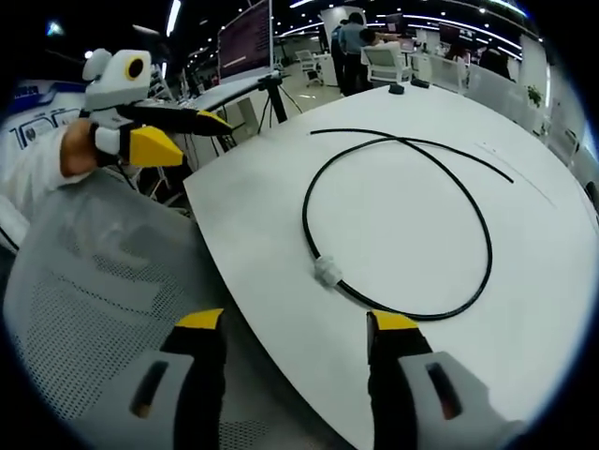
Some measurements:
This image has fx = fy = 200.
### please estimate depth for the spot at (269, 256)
0.236 metres.

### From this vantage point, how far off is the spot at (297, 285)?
0.205 metres.

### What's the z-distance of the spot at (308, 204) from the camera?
0.277 metres.

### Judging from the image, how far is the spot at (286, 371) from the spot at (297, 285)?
0.093 metres.

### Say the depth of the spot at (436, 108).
0.450 metres.

